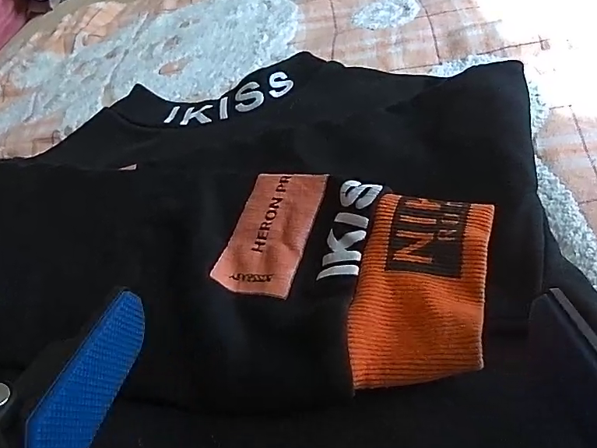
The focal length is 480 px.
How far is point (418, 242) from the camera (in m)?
0.196
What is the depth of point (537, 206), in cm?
20.4
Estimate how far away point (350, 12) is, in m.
0.423
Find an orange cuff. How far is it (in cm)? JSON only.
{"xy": [416, 312], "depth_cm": 17.4}
